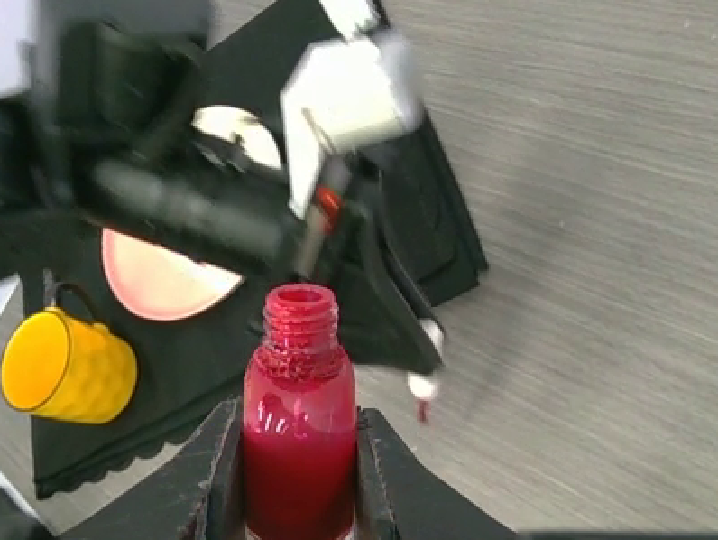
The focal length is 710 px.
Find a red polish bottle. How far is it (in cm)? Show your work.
Location: (302, 380)
Opposite edges: (242, 435), (354, 435)
Apparent size = 354 - 242 = 112 px
Real size ≈ 1.9 cm
Depth = focal length · real size / apparent size = 710 · 1.9 / 112 = 12.0 cm
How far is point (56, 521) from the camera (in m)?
0.659
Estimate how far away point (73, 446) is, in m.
0.658
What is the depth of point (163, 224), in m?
0.325
